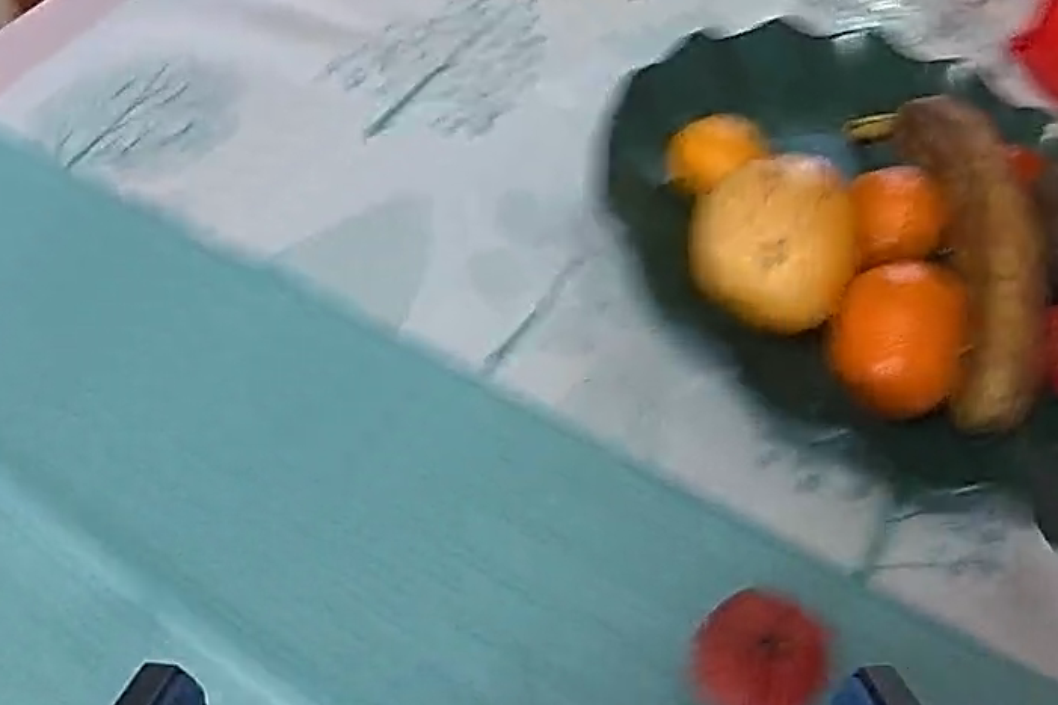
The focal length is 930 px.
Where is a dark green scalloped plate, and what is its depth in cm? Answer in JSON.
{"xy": [793, 82], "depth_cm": 36.2}
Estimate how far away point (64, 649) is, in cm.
22.5
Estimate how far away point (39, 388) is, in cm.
27.1
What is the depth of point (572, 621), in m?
0.24
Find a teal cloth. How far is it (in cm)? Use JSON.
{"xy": [21, 443], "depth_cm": 25.9}
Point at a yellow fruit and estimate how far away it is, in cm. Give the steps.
Pixel: (776, 231)
Opposite edges: (773, 157), (773, 331)
Apparent size = 331 − 157 = 174 px
True size ≈ 5.2 cm
Depth = focal length × true size ÷ apparent size = 930 × 5.2 ÷ 174 = 27.8 cm
